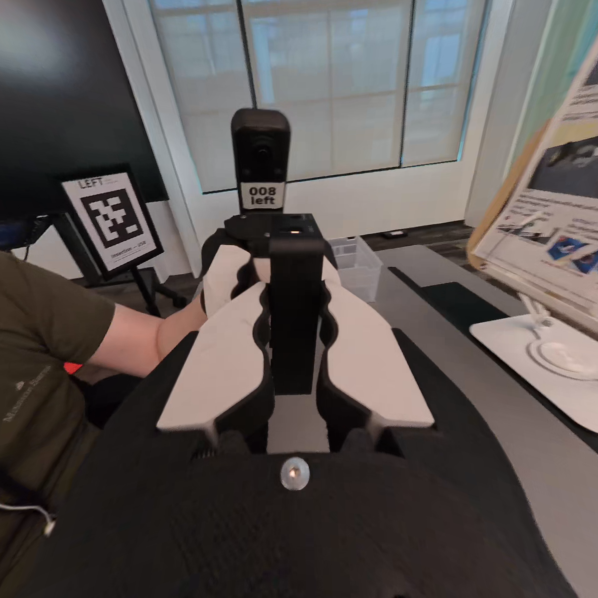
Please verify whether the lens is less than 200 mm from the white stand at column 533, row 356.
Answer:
nope
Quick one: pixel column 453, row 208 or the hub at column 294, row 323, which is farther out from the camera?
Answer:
Probably pixel column 453, row 208.
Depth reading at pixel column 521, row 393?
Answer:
I'd estimate 359 mm.
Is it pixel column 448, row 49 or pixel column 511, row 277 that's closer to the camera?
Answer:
Pixel column 511, row 277 is nearer the lens.
